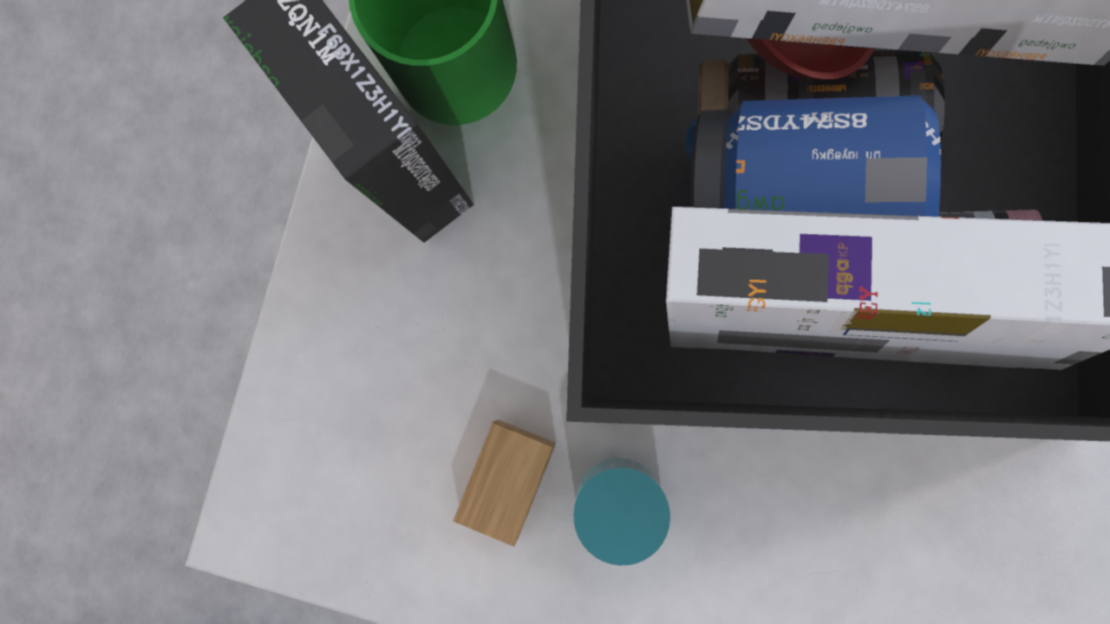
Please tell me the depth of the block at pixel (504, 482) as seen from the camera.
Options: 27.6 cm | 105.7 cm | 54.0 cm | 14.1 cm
54.0 cm

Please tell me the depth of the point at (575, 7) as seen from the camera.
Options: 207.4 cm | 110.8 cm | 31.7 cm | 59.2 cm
59.2 cm

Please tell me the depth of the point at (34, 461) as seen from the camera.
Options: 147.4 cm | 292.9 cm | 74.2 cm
147.4 cm

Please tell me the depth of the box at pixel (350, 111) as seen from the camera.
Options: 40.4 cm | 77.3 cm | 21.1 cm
40.4 cm

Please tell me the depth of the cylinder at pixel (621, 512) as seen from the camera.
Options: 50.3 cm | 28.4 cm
50.3 cm

